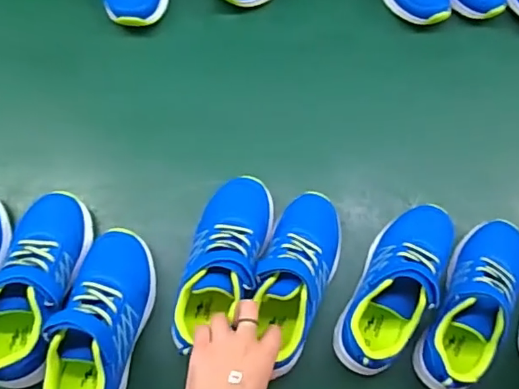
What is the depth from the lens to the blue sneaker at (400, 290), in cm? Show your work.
Edges: (435, 206), (359, 375)
Real size parallel to the image plane ≈ 20.2 cm
Size in the image = sqrt((435 - 359)^2 + (375 - 206)^2) = 185 px
Focal length ≈ 510 px
Depth = focal length * real size / size in the image = 510 * 20.2 / 185 = 55.7 cm
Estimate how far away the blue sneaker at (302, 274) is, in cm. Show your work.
Edges: (338, 216), (273, 377)
Real size parallel to the image plane ≈ 19.0 cm
Size in the image = sqrt((338 - 273)^2 + (377 - 216)^2) = 174 px
Depth = focal length * real size / size in the image = 510 * 19.0 / 174 = 55.7 cm
